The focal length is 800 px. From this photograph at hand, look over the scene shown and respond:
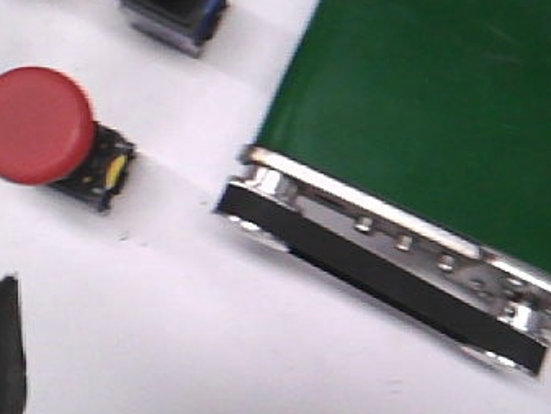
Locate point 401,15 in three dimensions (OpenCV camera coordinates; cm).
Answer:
(4.2, -6.4, 26.2)

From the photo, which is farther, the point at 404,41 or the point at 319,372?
the point at 319,372

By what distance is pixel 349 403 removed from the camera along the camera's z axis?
1.021 feet

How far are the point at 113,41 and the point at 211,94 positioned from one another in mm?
47

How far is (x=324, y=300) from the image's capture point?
318mm

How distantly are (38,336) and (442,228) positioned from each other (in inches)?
6.40

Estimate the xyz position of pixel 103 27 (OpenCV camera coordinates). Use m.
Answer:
(-0.072, -0.076, 0.335)

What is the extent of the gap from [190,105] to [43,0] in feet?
0.257

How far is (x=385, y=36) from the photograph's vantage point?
261 mm

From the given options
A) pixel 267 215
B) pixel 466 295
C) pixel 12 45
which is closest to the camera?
pixel 267 215

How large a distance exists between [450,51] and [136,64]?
0.137 meters

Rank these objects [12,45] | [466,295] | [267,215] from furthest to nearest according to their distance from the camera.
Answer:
[12,45]
[466,295]
[267,215]

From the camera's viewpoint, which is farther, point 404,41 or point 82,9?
point 82,9

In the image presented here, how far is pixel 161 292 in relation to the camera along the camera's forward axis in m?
0.318

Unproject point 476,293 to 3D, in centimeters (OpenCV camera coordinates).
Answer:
(7.5, 3.2, 29.9)

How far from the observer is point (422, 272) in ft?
1.038

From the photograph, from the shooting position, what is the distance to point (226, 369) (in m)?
0.314

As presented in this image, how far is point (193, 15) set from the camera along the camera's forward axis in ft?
0.982

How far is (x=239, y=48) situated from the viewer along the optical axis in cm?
33.3

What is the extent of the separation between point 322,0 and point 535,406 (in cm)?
17.3

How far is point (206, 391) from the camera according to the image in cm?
31.2

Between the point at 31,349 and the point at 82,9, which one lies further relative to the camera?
the point at 82,9

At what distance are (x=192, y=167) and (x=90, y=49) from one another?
6.7cm
